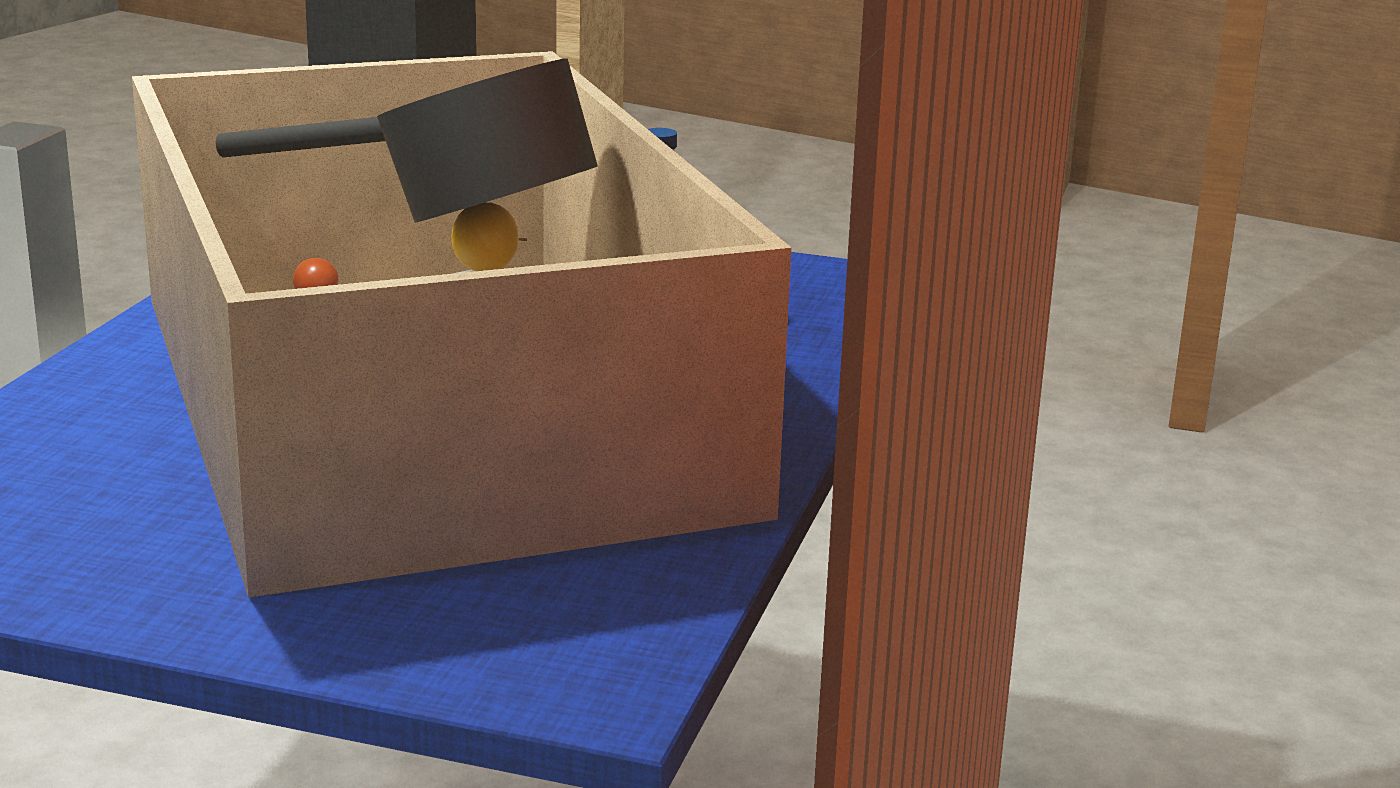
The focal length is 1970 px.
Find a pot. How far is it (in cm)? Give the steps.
Position in the image: (460, 139)
Endpoints: (396, 108), (420, 220)
Span in the image = √((420 − 396)² + (220 − 108)²) = 115 px
Real span ≈ 9.6 cm
Distance from the camera = focal length × real span / span in the image = 1970 × 9.6 / 115 = 164.5 cm
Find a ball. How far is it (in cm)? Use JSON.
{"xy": [315, 274], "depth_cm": 186.3}
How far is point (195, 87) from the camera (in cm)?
180.8
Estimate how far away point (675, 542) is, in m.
1.47
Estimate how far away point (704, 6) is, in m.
5.04
